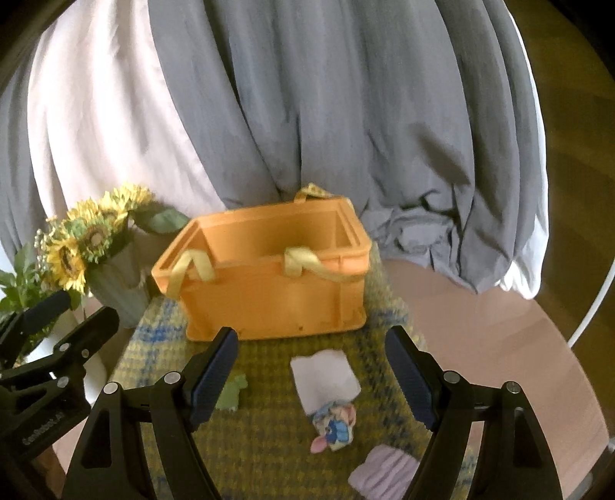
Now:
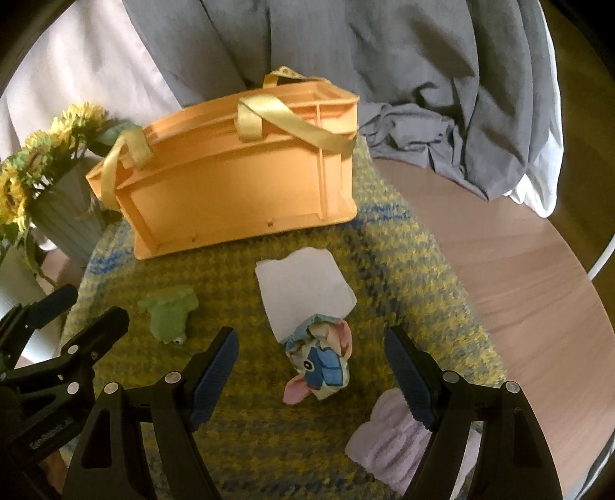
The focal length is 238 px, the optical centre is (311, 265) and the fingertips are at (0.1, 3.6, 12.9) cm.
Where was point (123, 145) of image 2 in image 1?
[190, 261]
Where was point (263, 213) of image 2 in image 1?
[295, 320]
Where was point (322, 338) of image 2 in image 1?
[337, 415]
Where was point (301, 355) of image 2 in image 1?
[323, 423]
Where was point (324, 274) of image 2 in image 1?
[339, 369]
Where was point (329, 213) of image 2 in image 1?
[345, 322]
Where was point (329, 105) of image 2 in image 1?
[349, 255]
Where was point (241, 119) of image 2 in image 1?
[287, 265]
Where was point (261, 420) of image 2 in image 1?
[293, 463]
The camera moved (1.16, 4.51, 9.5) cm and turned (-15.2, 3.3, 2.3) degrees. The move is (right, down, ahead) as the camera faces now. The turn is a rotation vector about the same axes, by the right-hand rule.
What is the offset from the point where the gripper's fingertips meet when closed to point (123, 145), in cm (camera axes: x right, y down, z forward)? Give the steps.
In image 1: (190, 261)
Lens distortion: too large to triangulate
Depth ≈ 14.5 cm
Right of the camera ≈ -17.1 cm
Down from the camera ≈ -11.0 cm
From the fingertips = (right, down, depth) − fingertips = (-17.1, -11.0, 14.5) − (0.1, 3.6, 12.9) = (-17.2, -14.6, 1.6) cm
Between the fingers? no
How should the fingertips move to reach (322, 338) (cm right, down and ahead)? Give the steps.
In image 1: (337, 415)
Lens distortion: too large to triangulate
Depth ≈ 14.6 cm
Right of the camera ≈ 0.7 cm
Down from the camera ≈ 4.7 cm
From the fingertips = (right, down, depth) − fingertips = (0.7, 4.7, 14.6) − (0.1, 3.6, 12.9) = (0.6, 1.1, 1.7) cm
Between the fingers? maybe
